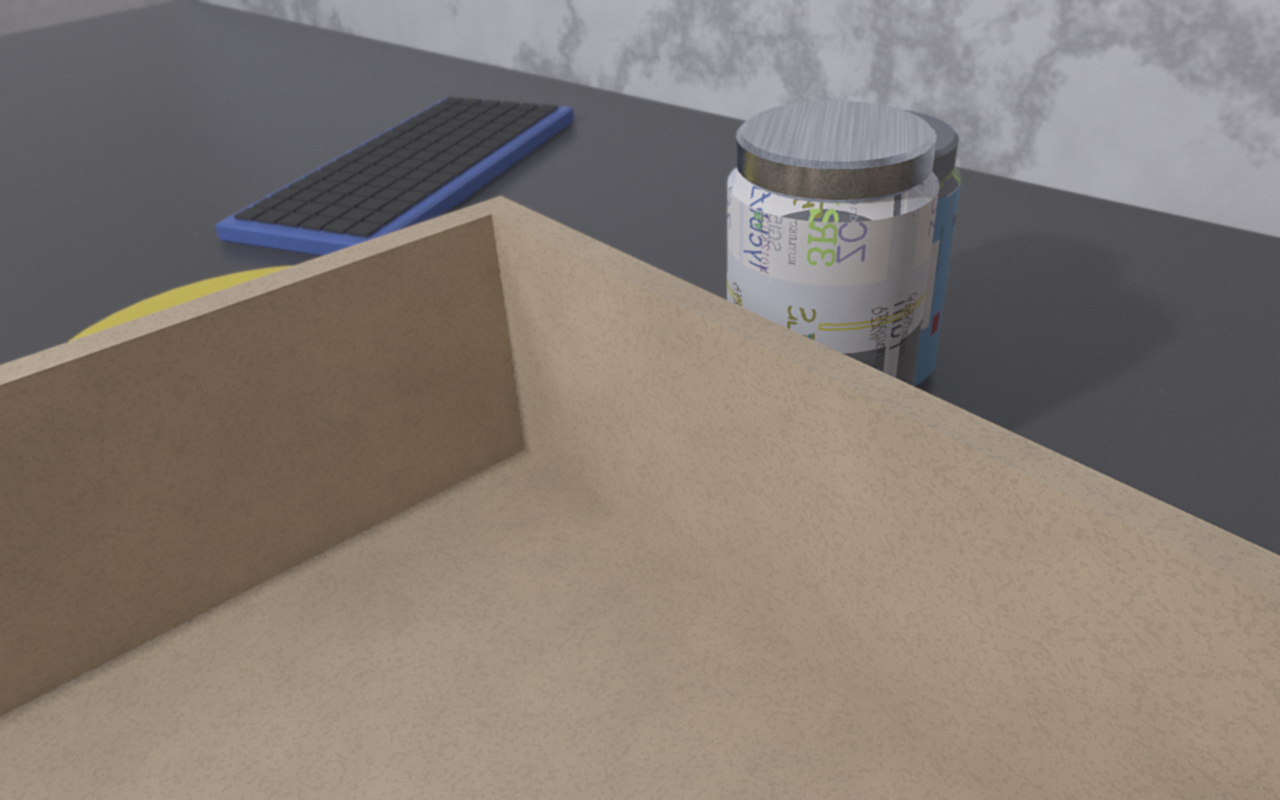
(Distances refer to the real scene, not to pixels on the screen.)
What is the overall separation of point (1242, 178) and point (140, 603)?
64.8 centimetres

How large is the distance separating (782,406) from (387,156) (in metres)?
0.560

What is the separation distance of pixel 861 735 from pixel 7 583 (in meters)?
0.284

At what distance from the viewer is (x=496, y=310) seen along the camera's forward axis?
41.2 centimetres

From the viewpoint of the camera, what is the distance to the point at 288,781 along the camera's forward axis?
0.312 m

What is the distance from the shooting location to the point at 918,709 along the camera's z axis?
0.307 meters

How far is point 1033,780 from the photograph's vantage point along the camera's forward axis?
0.916 ft

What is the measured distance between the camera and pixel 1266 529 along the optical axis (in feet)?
1.285

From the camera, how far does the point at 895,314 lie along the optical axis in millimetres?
364

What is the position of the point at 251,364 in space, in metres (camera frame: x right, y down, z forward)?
(-0.138, -0.013, 0.348)

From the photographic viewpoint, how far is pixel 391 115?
90.7cm

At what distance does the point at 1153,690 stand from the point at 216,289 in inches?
21.06

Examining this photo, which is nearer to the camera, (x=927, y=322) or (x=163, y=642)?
(x=163, y=642)

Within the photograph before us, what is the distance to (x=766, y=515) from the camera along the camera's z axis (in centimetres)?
32.8

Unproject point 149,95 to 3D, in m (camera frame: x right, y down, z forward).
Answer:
(-0.503, -0.312, 1.003)

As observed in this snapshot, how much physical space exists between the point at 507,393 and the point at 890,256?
0.178 meters

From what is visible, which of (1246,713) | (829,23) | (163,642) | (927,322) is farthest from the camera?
(829,23)

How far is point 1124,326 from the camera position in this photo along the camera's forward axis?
52.8 cm

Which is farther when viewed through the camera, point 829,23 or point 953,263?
point 829,23

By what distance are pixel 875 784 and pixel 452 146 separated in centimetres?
62.0

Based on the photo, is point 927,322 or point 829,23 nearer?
point 927,322

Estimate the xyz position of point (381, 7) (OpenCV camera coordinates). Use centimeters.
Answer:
(-29.8, -45.2, 112.7)

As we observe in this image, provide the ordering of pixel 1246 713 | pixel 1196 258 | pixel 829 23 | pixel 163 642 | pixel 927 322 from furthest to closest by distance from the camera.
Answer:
pixel 829 23
pixel 1196 258
pixel 927 322
pixel 163 642
pixel 1246 713
